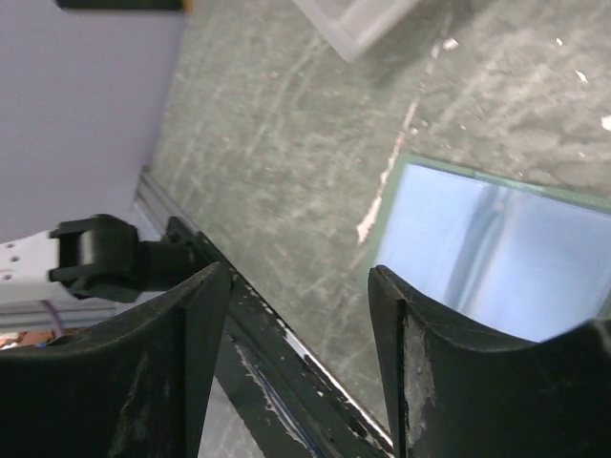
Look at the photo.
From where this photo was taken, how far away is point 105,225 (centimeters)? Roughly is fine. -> Estimated at 40 centimeters.
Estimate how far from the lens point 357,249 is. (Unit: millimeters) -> Depth: 291 millimeters.
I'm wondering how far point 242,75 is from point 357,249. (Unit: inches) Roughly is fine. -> Around 11 inches, point to point.
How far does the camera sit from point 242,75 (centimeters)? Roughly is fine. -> Looks like 45 centimeters.
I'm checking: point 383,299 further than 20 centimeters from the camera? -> No
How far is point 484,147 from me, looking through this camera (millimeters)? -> 224 millimeters or so.
